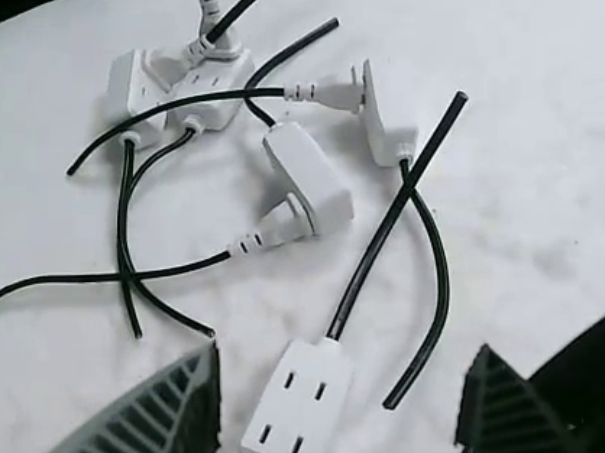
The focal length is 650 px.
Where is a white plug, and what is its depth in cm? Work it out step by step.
Location: (288, 437)
Edges: (262, 393), (336, 426)
Span in pixels = sqrt((336 - 262)**2 + (426 - 393)**2) = 81 px
Physical span ~ 2.9 cm
Distance = focal length * physical span / span in pixels = 650 * 2.9 / 81 = 23.3 cm
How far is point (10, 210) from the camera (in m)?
0.342
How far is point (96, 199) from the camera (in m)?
0.335
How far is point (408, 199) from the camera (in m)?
0.299
